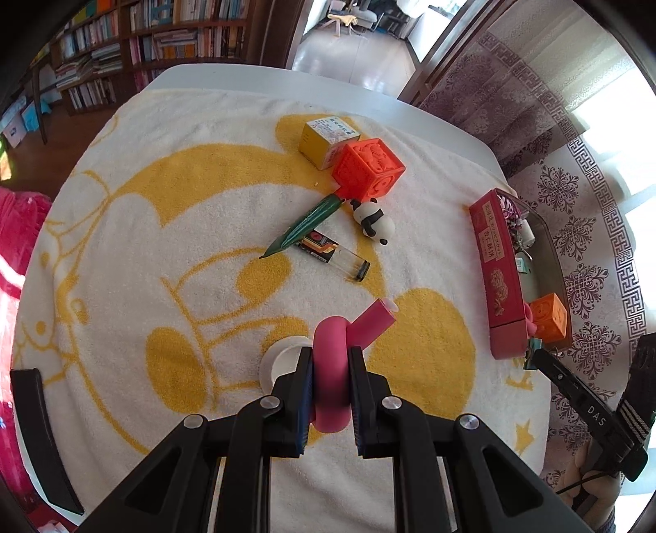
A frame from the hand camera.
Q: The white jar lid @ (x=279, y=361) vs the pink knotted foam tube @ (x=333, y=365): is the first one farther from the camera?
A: yes
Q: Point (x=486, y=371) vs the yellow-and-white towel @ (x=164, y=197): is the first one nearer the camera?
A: no
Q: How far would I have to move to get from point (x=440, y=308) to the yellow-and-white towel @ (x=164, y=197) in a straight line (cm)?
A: 32.5 centimetres
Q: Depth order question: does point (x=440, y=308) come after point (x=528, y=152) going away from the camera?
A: no
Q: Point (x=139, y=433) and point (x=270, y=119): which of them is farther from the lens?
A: point (x=270, y=119)
